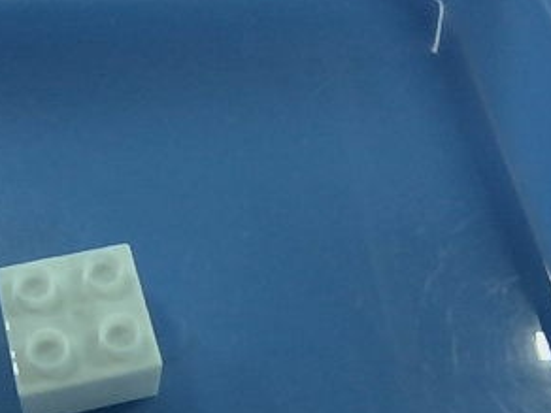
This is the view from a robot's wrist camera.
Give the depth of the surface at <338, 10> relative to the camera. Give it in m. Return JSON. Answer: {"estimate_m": 0.287}
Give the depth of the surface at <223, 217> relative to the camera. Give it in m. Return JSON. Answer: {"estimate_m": 0.238}
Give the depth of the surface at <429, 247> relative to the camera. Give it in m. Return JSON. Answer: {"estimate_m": 0.244}
